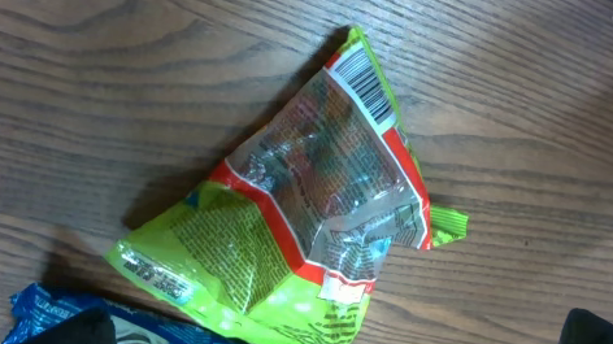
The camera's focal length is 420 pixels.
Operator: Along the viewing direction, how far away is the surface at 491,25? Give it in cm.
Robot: 21.8cm.
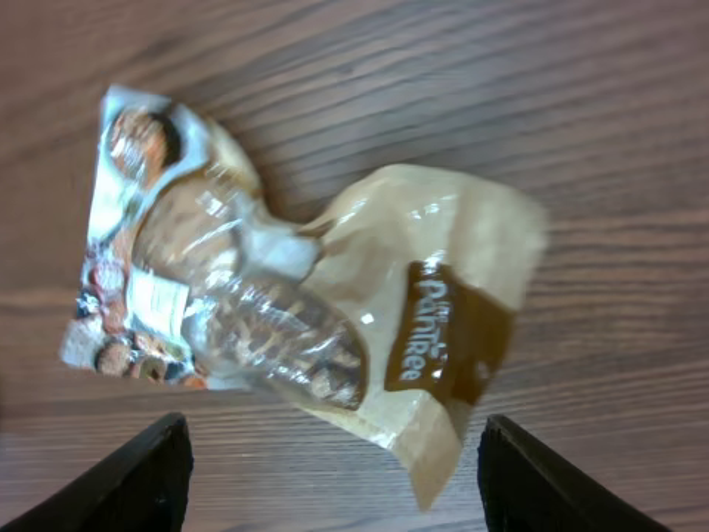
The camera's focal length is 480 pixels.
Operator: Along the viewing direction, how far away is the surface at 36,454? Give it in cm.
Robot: 29.5cm.
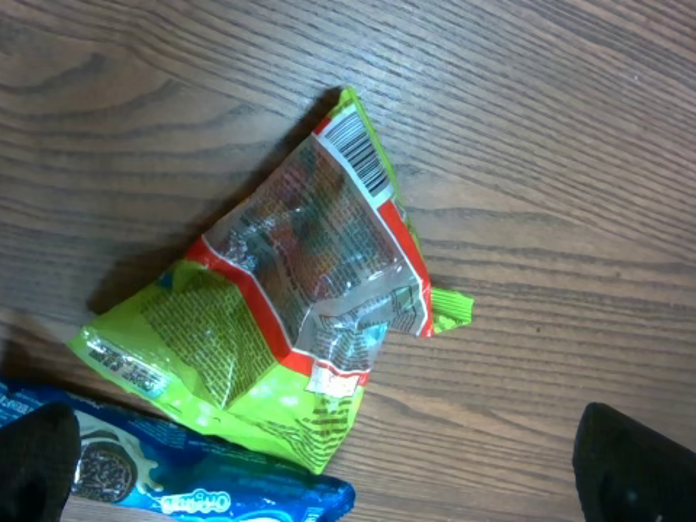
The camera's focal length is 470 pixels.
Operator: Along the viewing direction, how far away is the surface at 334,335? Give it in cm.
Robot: 20.9cm.
